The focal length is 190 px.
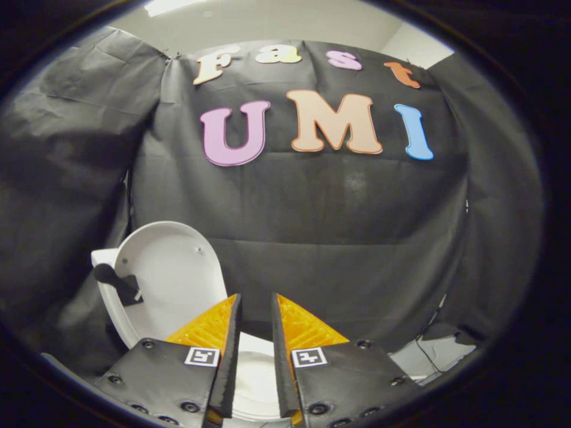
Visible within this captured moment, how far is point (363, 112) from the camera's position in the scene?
613mm

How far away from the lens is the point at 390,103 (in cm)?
60.8

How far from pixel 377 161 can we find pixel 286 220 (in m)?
0.424

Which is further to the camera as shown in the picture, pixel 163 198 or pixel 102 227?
pixel 163 198

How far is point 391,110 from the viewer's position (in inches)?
24.10

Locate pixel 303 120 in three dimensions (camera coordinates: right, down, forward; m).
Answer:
(0.073, -0.388, 0.633)

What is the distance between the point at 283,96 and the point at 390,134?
17.75 inches

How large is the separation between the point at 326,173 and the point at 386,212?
11.03 inches

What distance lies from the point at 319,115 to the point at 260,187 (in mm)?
383

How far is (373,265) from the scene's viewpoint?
674mm

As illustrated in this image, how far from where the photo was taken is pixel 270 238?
69.5 cm

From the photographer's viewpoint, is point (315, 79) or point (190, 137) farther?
point (190, 137)

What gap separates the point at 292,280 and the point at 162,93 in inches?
48.59

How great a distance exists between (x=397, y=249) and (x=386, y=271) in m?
0.105

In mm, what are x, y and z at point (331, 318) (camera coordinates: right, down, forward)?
(200, 485, 672)

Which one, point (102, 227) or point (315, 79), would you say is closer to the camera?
point (102, 227)

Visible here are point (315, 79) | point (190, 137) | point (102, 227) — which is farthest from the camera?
point (190, 137)

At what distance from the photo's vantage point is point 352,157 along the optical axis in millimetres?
646

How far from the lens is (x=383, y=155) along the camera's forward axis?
2.080 ft

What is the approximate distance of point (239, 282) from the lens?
695mm

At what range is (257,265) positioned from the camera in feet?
2.276

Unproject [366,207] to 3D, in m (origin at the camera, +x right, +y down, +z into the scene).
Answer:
(0.295, -0.028, 0.664)

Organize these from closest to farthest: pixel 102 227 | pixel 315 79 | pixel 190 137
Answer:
pixel 102 227 < pixel 315 79 < pixel 190 137
